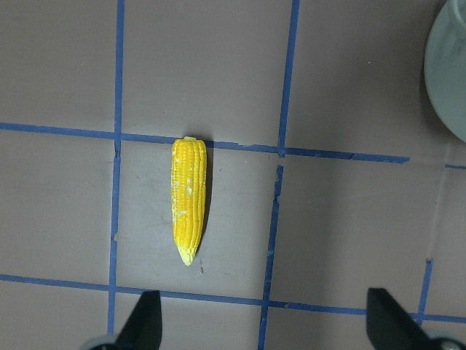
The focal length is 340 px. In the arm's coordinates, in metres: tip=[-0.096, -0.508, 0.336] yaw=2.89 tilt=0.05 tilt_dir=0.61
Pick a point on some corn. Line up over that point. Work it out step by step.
Corn: pixel (188, 151)
Where the gripper would land: (250, 182)
Error right in the picture ≈ -0.086 m
Error up in the picture ≈ 0.049 m
Picture right, in the arm's axes = (cos(yaw), sin(yaw)) = (cos(2.89), sin(2.89)) = (-0.969, 0.249)
Picture up, in the arm's axes = (-sin(yaw), cos(yaw)) = (-0.249, -0.969)
Move = error right · picture right + error up · picture up = -0.086 · (-0.969, 0.249) + 0.049 · (-0.249, -0.969) = (0.071, -0.069) m
New position = tip + move = (-0.096, -0.508) + (0.071, -0.069) = (-0.025, -0.577) m
Distance to move = √(0.071² + (-0.069)²) = 0.099 m
Lined up before the move (within 0.02 m)? 0.099 ≥ 0.02, so no
